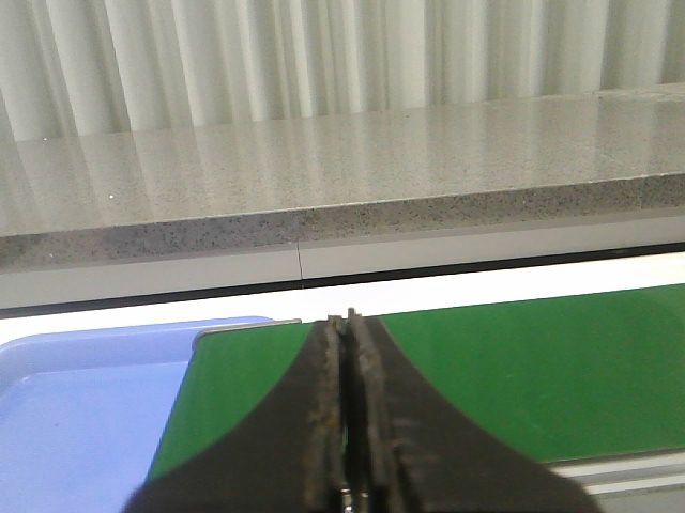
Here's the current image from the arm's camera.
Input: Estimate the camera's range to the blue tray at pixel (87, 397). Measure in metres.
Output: 0.427 metres
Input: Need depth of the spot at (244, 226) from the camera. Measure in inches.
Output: 21.7 inches
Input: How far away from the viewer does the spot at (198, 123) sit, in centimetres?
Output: 104.1 centimetres
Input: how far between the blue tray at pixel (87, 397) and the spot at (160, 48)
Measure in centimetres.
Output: 76.5 centimetres
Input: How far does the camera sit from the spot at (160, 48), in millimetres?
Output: 1003 millimetres
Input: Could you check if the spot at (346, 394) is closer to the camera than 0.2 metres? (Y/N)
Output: Y
